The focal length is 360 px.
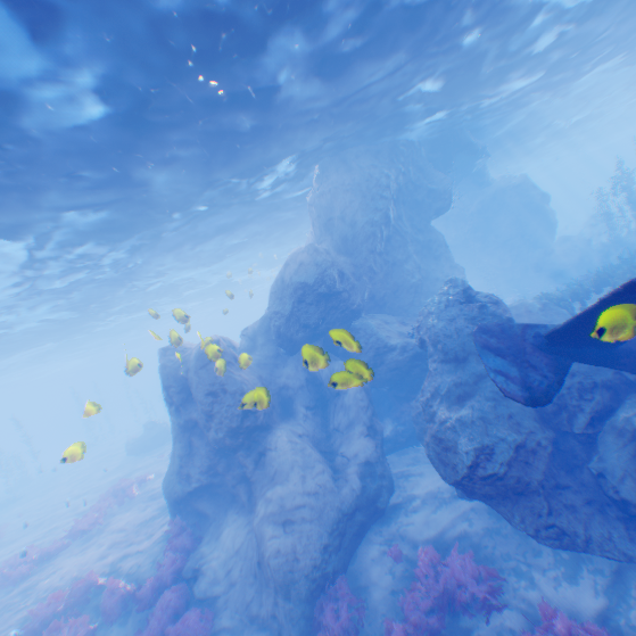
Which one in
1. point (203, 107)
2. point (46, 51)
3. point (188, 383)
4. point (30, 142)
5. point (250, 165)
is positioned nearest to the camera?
point (46, 51)

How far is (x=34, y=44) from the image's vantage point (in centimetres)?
684

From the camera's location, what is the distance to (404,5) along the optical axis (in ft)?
31.8

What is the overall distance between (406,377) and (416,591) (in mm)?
7100

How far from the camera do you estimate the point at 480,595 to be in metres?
8.67

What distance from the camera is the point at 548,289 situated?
2844cm

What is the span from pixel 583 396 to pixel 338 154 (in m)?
14.8

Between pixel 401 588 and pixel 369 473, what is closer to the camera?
pixel 401 588

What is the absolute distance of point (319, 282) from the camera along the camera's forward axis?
46.6 ft

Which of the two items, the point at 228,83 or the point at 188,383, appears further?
the point at 188,383

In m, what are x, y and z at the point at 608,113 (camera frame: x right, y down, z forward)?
(28.79, -20.39, 35.44)

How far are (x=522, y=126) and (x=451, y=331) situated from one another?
25083 millimetres

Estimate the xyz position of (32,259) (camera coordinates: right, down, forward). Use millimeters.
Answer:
(-12658, -2608, 16087)

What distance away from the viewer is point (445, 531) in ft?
34.7

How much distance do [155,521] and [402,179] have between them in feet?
66.7

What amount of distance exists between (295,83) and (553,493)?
1318 cm

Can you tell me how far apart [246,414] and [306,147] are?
11601mm

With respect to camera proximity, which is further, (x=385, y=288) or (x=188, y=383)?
(x=385, y=288)

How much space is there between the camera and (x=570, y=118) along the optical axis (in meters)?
31.3

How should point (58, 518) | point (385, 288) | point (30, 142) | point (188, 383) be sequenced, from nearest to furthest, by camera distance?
1. point (30, 142)
2. point (188, 383)
3. point (385, 288)
4. point (58, 518)

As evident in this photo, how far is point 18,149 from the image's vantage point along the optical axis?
9.33 meters

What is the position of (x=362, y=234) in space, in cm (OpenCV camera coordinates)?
(204, -384, 1657)

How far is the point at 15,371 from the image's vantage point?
44.9m
